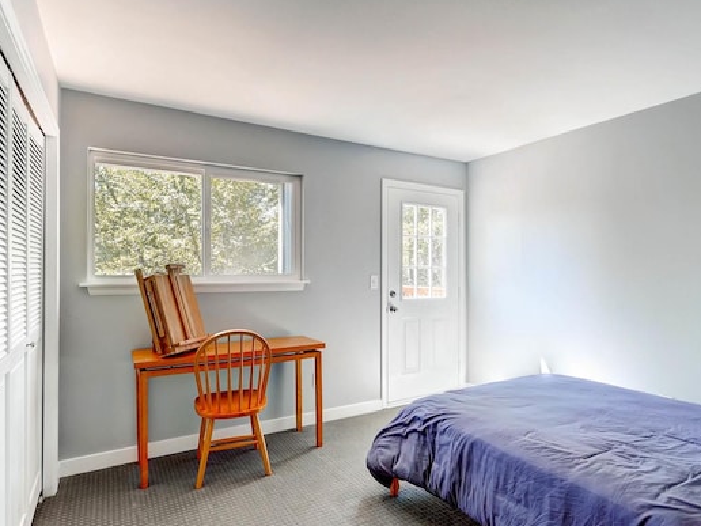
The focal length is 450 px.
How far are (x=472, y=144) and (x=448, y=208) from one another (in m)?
0.69

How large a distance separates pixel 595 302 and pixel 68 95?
379 centimetres

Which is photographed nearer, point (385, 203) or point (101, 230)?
point (101, 230)

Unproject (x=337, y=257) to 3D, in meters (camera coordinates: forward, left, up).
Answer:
(3.67, 0.10, 0.04)

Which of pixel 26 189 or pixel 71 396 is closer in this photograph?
pixel 26 189

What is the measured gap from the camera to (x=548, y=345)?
3.60 meters

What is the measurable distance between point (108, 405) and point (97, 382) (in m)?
0.16

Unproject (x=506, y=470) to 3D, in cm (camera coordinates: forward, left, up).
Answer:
(175, -62, -83)

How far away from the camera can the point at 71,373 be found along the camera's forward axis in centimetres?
272

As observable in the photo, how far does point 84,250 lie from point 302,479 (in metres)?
1.91

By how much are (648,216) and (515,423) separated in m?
1.90

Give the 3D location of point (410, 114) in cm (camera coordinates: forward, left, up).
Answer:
(314, -43, 104)

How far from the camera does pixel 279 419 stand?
11.1 feet

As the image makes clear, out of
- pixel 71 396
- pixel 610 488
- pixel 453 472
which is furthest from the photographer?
pixel 71 396

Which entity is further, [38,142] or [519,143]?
[519,143]

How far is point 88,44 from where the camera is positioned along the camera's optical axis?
2.23 m

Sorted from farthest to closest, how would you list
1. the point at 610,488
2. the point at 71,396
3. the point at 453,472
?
1. the point at 71,396
2. the point at 453,472
3. the point at 610,488

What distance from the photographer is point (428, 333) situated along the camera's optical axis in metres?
4.16

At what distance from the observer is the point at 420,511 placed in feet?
7.33

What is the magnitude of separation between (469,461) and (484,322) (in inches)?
95.4

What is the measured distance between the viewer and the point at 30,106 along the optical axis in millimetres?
2061

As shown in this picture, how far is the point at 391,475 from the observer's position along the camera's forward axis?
229cm

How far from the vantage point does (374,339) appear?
12.6ft
